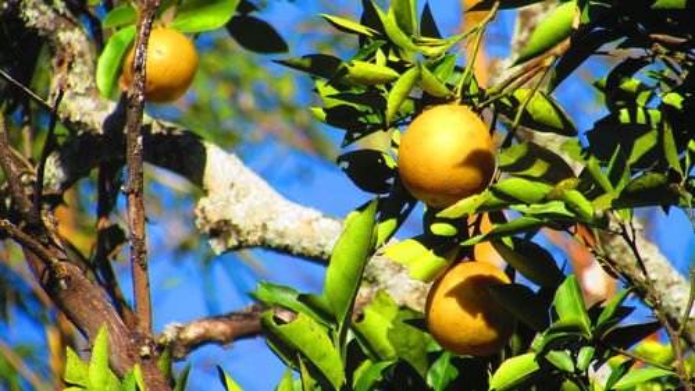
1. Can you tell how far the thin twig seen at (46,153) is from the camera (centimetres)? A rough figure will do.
Somewhere near 108 centimetres.
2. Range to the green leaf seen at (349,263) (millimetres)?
Somewhere near 974 millimetres.
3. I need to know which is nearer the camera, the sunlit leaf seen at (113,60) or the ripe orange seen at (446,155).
Going with the ripe orange.
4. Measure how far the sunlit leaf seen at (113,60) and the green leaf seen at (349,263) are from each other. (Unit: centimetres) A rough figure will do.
Somewhere around 66 centimetres.
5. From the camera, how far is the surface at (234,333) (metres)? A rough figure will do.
Looks like 1.57 metres.
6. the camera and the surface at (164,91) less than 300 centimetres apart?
yes
